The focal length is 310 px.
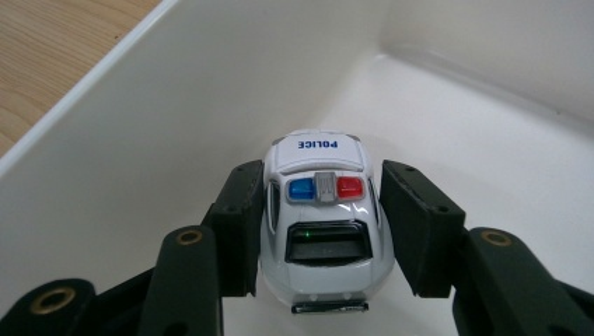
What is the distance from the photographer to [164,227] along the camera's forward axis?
0.361ft

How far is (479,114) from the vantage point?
0.490ft

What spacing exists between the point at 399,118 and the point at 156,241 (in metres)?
0.124

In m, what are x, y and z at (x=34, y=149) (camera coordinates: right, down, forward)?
(-0.056, -0.004, 0.064)

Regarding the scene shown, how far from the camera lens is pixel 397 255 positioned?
3.31 inches

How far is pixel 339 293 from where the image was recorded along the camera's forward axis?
0.074 m

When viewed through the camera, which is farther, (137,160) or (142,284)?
(137,160)

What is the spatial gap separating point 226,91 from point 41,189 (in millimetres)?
56

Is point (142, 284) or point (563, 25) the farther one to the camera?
point (563, 25)

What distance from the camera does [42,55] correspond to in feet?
0.685

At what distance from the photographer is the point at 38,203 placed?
0.070 m

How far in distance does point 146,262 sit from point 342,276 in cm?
6.8

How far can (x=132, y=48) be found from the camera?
0.070 meters

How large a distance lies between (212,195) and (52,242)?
0.048 m

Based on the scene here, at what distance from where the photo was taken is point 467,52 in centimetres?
14.7

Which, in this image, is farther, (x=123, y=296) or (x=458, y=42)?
(x=458, y=42)

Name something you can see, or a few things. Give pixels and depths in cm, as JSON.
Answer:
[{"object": "toy police car", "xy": [321, 223], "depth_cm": 7.9}]

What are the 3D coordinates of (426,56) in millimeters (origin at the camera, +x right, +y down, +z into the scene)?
(69, -59, 159)
